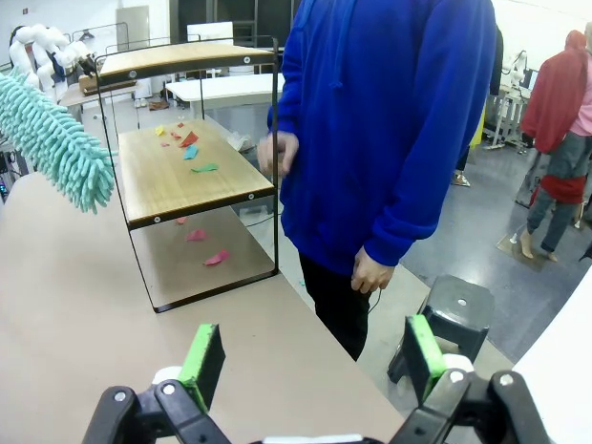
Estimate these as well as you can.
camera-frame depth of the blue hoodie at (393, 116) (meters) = 0.51
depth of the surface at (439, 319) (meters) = 1.05
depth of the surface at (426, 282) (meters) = 1.71
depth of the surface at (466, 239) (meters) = 2.05
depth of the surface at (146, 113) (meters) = 4.50
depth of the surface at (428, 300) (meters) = 1.12
